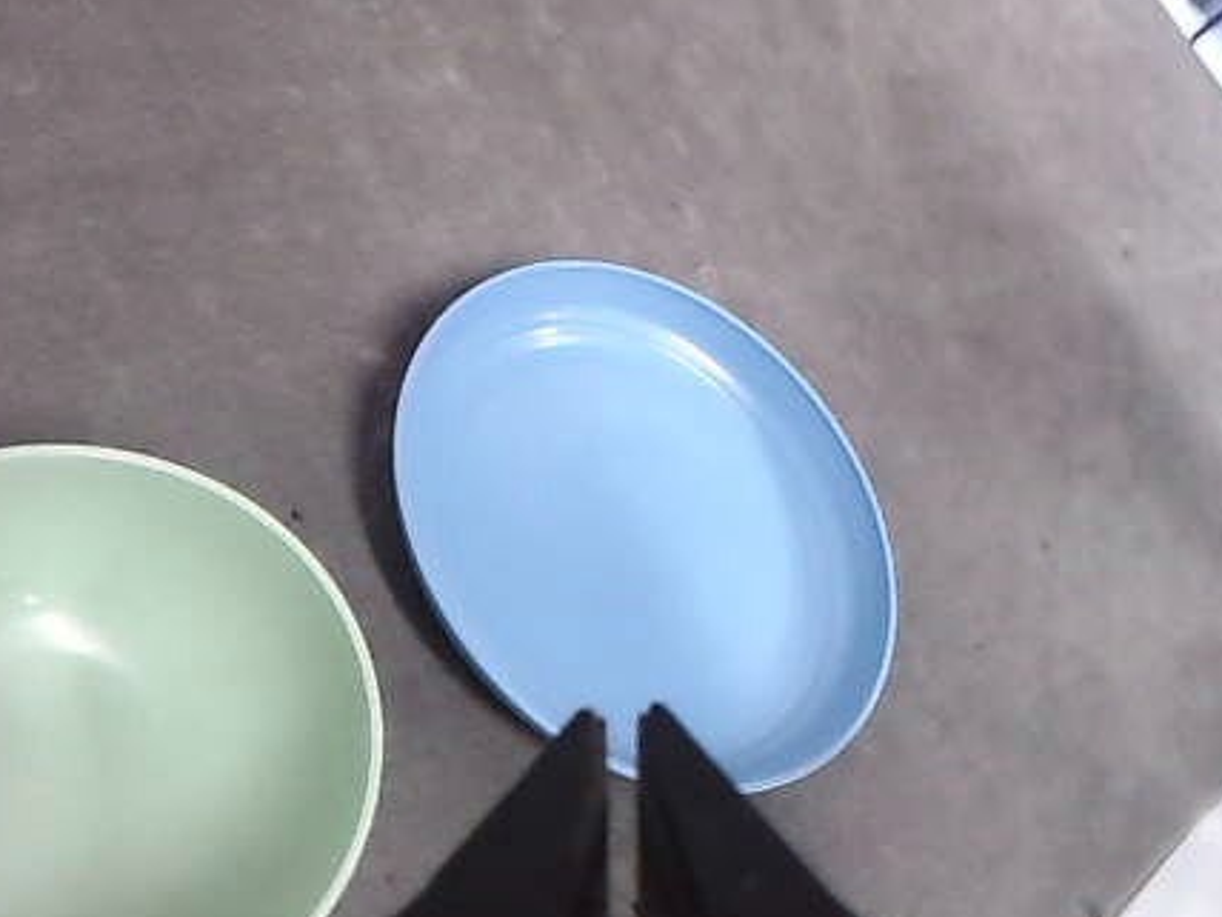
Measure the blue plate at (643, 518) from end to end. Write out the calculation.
True span: about 19.8 cm
Edge pixels: (481, 283), (808, 773)
Span in pixels = sqrt((808 - 481)^2 + (773 - 283)^2) = 589 px
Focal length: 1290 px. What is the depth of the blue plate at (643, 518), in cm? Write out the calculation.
Distance = focal length * true span / span in pixels = 1290 * 19.8 / 589 = 43.4 cm
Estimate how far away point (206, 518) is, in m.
0.336
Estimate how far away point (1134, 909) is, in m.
0.500
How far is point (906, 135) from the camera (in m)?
0.694
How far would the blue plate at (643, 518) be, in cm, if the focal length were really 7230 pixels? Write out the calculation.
Distance = focal length * true span / span in pixels = 7230 * 19.8 / 589 = 243.0 cm
